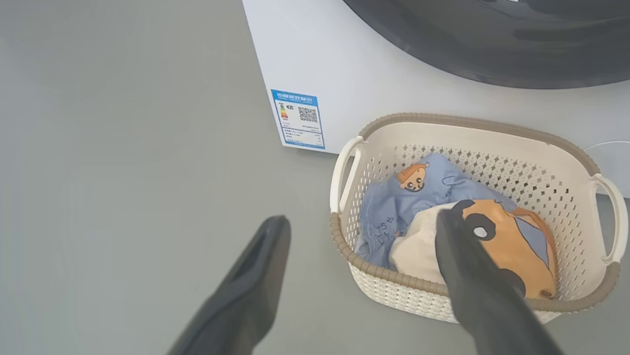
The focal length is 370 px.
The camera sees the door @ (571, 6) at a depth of 28.6 centimetres.
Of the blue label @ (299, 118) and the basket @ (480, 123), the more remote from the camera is the blue label.
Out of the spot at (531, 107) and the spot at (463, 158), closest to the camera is the spot at (531, 107).
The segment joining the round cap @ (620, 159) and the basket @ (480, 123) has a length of 19.1 centimetres.
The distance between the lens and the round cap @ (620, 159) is 41.9 centimetres.
